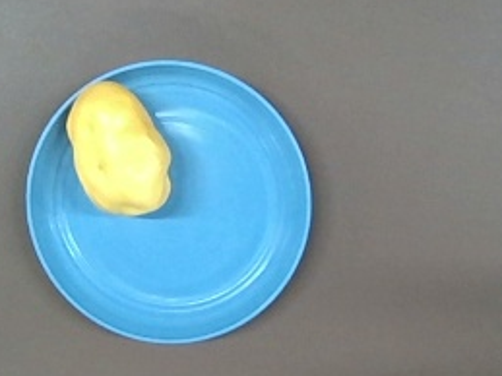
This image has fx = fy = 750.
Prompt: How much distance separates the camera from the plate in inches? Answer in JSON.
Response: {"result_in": 21.3}

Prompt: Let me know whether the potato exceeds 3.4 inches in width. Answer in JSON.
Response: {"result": false}

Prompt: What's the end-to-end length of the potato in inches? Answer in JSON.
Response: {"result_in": 3.6}

